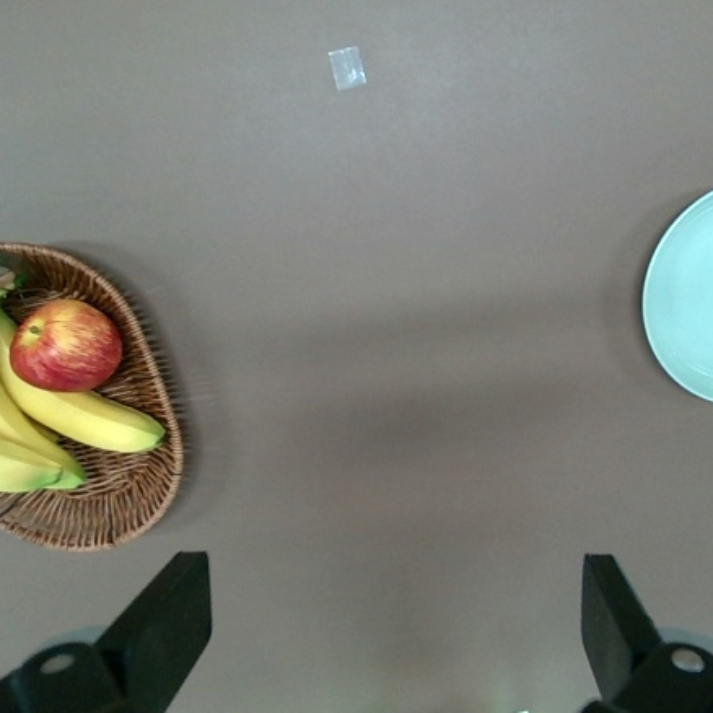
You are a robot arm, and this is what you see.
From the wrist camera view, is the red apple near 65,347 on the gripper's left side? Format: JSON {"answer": true}
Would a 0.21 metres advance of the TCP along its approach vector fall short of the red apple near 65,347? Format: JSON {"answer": true}
